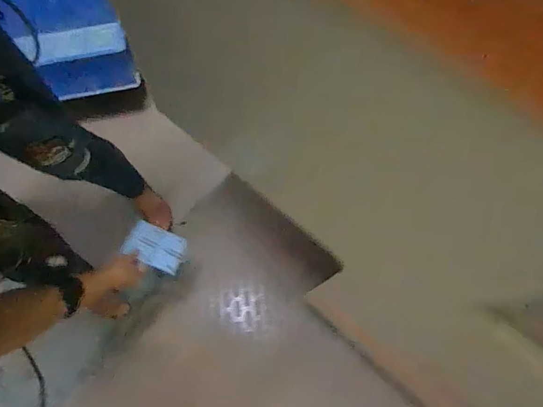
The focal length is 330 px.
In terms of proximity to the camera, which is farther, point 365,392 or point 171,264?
point 365,392

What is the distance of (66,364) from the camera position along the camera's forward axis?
3.290 feet

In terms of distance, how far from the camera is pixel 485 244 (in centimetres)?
51.4

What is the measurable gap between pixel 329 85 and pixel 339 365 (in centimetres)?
81.4

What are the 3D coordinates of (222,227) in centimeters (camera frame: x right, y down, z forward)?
(-18.4, 8.7, 119.4)

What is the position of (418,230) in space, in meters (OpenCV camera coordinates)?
(0.243, 0.045, 0.559)

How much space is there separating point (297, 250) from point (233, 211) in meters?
0.271

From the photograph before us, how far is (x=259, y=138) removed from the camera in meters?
0.571

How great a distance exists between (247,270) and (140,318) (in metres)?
0.394

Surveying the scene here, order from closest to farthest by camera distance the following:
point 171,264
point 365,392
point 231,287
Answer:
point 171,264 → point 365,392 → point 231,287

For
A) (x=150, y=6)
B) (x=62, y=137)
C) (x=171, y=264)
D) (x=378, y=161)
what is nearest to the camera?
(x=150, y=6)

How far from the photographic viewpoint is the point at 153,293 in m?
1.111

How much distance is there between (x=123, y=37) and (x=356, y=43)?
32.1cm

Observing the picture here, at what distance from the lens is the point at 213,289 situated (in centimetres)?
111.4

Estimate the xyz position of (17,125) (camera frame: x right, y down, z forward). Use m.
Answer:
(-0.440, -0.135, 0.543)

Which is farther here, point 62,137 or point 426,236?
point 62,137

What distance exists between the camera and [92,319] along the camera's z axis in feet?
3.500

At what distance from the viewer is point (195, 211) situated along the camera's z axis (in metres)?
1.205

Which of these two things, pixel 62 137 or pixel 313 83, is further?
pixel 62 137

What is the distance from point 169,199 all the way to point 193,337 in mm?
493

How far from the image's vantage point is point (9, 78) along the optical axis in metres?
0.482

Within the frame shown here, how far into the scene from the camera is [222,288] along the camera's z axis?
1.110 metres

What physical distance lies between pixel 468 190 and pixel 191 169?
36.78 inches
